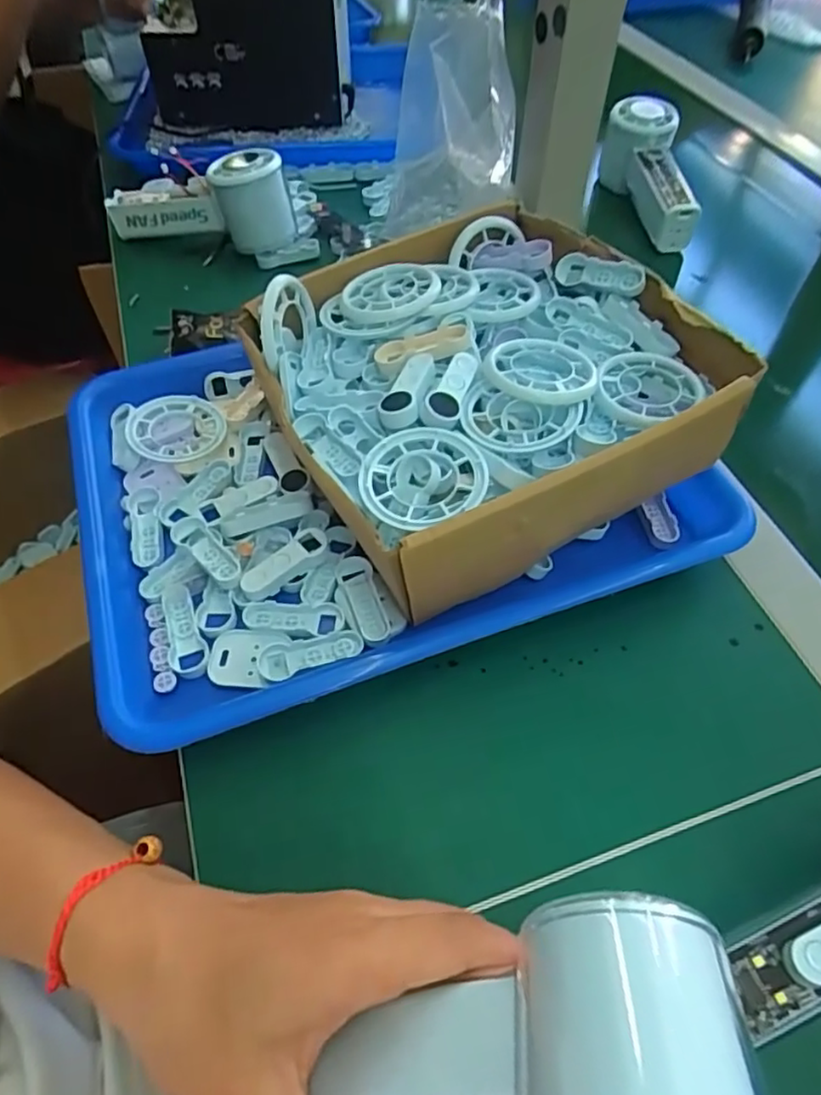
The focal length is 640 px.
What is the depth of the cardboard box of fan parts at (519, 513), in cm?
35.5
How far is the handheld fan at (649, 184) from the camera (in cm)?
55.5
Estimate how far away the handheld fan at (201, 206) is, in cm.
52.6
